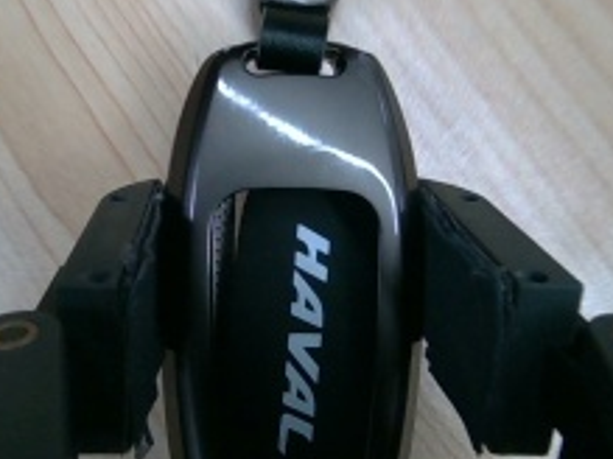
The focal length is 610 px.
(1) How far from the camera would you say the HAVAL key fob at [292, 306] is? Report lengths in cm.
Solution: 8.9 centimetres.
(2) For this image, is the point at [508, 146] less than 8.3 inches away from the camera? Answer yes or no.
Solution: Yes.
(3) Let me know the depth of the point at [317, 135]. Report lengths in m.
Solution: 0.090 metres.
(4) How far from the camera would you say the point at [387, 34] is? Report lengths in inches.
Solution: 5.1 inches.
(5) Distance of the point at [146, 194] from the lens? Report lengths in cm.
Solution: 9.2 centimetres.
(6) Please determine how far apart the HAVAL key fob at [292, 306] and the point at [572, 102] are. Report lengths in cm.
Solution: 8.0 centimetres.
